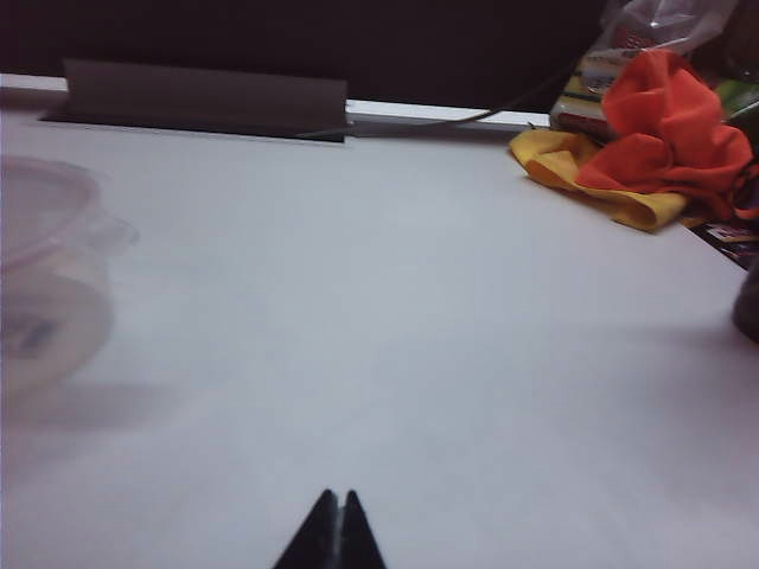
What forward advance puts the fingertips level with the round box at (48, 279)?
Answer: approximately 26.3 cm
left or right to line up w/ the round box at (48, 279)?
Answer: left
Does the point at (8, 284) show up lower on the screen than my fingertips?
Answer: no
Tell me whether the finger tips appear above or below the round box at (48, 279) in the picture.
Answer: below
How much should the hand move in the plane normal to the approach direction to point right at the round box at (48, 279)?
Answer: 23.7 cm to the left, then 11.7 cm down
